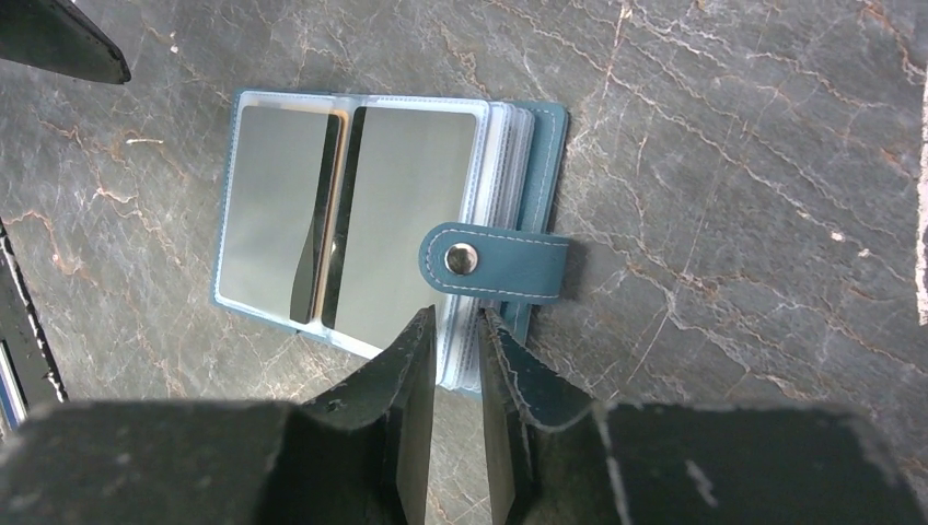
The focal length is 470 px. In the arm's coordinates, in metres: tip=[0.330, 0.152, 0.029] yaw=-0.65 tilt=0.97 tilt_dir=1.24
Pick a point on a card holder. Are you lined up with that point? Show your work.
Card holder: pixel (359, 168)
Spot straight below the gripper: (463, 315)
Error right in the picture ≈ -0.044 m
Error up in the picture ≈ 0.053 m
Picture right, in the arm's axes = (cos(yaw), sin(yaw)) = (cos(-0.65), sin(-0.65)) = (0.796, -0.605)
Picture up, in the arm's axes = (-sin(yaw), cos(yaw)) = (0.605, 0.796)
Move = error right × picture right + error up × picture up = -0.044 × (0.796, -0.605) + 0.053 × (0.605, 0.796) = (-0.003, 0.069) m
Goal = tip + move = (0.330, 0.152) + (-0.003, 0.069) = (0.327, 0.221) m
Length of the move = √((-0.003)² + 0.069²) = 0.069 m
Lined up (within 0.02 m)? 0.069 ≥ 0.02, so no
